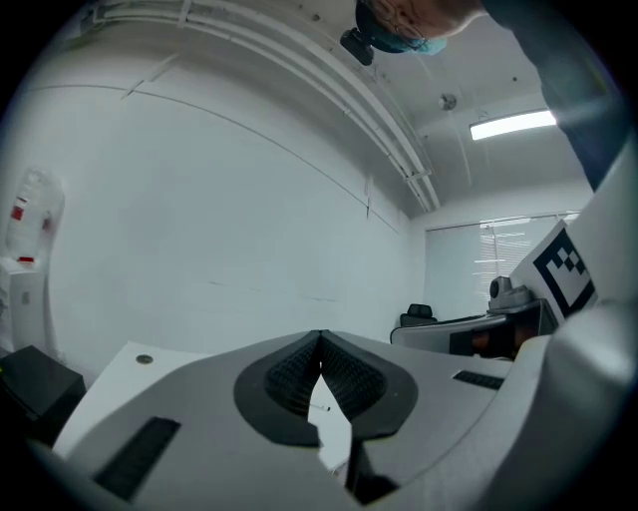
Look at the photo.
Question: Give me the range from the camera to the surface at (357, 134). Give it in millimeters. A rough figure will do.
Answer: Somewhere near 1671 mm.

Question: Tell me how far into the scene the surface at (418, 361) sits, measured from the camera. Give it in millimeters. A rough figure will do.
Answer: Estimated at 56 mm.

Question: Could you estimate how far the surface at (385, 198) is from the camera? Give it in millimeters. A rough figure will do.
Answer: Estimated at 1901 mm.

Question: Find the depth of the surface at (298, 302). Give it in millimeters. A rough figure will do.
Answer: The camera is 1037 mm from the surface at (298, 302).

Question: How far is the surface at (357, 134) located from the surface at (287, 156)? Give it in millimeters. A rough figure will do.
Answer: My estimate is 1321 mm.

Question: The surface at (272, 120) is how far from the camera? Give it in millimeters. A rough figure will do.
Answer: It's roughly 945 mm from the lens.

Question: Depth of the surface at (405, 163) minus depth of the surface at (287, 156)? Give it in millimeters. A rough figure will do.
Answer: About 405 mm further away.

